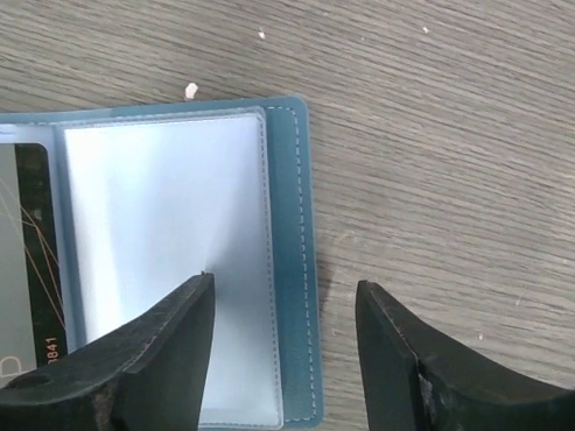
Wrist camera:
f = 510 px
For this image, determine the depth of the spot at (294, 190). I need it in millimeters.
approx. 166 mm

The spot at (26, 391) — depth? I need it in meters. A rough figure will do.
approx. 0.07 m

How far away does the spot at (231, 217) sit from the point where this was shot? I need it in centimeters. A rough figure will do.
approx. 16 cm

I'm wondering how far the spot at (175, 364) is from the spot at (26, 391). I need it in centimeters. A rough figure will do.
approx. 3 cm

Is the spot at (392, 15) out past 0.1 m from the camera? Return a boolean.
true

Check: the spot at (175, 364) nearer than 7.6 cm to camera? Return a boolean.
false

